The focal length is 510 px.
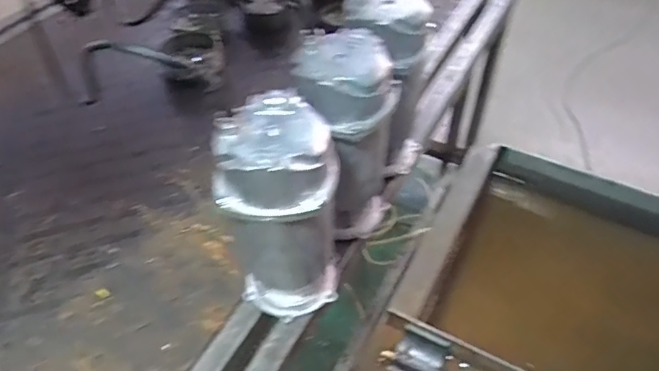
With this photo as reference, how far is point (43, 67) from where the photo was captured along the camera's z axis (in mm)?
1201

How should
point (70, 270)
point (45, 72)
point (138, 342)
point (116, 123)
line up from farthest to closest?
point (45, 72), point (116, 123), point (70, 270), point (138, 342)

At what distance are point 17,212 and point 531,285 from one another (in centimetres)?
92.5

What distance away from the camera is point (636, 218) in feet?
2.96

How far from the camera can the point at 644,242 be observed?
90.9cm

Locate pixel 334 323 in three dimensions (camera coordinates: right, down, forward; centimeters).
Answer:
(1.7, 42.3, 155.9)

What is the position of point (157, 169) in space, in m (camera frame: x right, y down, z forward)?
(-0.316, -0.030, 0.934)

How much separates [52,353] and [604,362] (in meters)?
0.88

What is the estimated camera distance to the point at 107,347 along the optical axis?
2.265ft

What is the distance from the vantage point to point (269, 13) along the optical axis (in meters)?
1.23

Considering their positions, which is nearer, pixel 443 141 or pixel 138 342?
pixel 138 342

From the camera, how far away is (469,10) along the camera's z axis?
1264 millimetres

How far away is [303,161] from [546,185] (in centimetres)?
63.8

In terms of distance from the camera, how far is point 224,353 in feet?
2.26

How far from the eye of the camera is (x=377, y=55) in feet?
2.06

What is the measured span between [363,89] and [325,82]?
0.147 feet

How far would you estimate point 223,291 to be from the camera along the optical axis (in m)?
0.75

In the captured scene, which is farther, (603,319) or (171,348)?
(603,319)

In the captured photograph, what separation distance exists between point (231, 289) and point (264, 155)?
1.036ft

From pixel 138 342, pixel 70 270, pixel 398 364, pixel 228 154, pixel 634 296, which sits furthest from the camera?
pixel 634 296

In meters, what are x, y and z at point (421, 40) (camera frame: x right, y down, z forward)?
(0.135, -0.214, 0.748)

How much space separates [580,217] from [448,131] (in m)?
0.91

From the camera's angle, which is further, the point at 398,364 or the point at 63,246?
the point at 63,246
